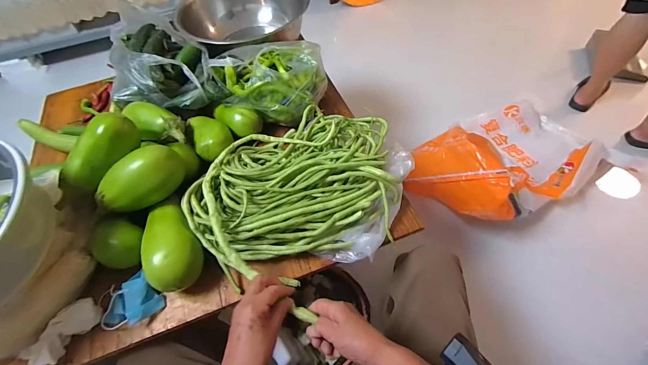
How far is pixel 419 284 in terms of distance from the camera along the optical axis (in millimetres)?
548

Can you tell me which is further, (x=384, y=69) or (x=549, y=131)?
(x=384, y=69)

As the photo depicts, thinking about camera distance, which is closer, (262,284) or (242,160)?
(262,284)

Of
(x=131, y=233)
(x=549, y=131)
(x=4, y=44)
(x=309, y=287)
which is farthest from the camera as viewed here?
(x=4, y=44)

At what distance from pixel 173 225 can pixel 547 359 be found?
4.478ft

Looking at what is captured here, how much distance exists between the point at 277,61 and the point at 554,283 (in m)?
1.269

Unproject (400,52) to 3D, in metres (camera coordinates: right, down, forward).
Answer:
(0.415, -0.706, 1.647)

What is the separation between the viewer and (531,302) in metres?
1.207

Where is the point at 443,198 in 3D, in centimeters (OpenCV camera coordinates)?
(39.0, 5.1, 99.2)

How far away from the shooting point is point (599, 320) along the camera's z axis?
102.4 centimetres

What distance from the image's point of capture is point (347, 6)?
1.951 m

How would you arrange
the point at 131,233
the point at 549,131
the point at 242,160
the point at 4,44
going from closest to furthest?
the point at 131,233 → the point at 242,160 → the point at 549,131 → the point at 4,44

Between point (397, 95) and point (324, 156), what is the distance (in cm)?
115.3

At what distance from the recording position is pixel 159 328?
49.8cm

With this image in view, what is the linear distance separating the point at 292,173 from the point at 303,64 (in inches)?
10.19

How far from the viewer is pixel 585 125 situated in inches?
50.55

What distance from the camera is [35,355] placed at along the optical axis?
456mm

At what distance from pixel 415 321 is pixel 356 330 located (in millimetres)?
203

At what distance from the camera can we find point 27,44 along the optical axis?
190.9 cm

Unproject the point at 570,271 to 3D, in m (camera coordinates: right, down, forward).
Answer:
(0.920, 0.331, 1.133)

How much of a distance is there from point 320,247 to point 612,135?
4.526ft

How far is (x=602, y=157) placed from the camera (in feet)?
3.480

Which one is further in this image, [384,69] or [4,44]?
[4,44]
